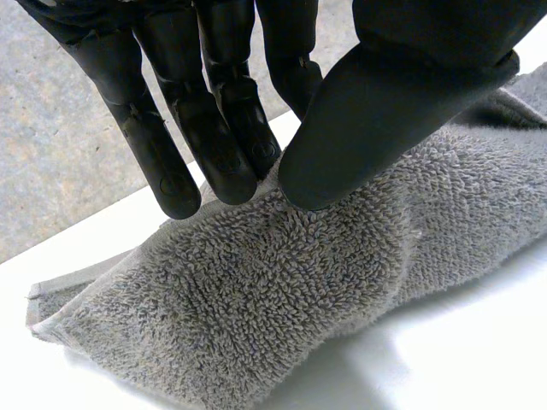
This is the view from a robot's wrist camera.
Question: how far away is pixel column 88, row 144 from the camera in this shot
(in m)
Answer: Looks like 0.582 meters.

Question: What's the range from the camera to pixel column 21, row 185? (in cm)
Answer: It's 55.7 centimeters away.

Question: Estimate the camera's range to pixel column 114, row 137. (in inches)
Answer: Its depth is about 23.5 inches.

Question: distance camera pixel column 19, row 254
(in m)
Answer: Approximately 0.575 meters.

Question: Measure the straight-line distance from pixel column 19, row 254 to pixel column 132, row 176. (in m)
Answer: Approximately 0.232 meters.

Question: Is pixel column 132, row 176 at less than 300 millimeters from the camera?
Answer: No.

